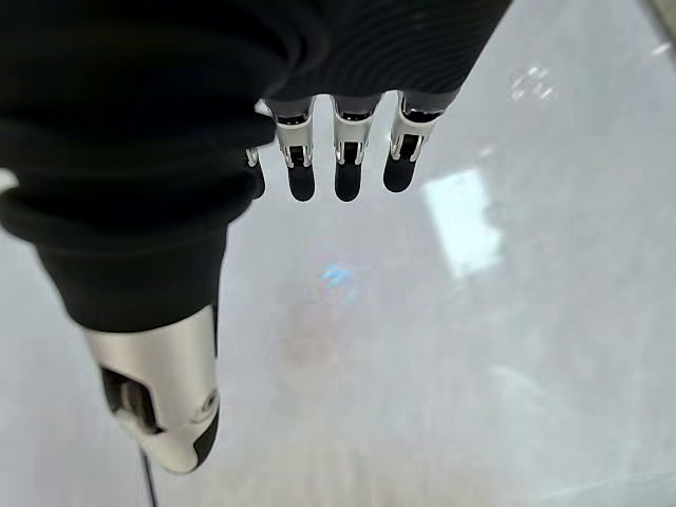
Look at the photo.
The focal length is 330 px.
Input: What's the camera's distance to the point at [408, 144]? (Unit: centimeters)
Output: 14.7 cm
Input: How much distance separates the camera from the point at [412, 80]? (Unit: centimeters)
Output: 8.7 cm
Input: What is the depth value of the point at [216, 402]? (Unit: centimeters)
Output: 8.9 cm
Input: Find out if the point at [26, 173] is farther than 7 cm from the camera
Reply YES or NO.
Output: NO
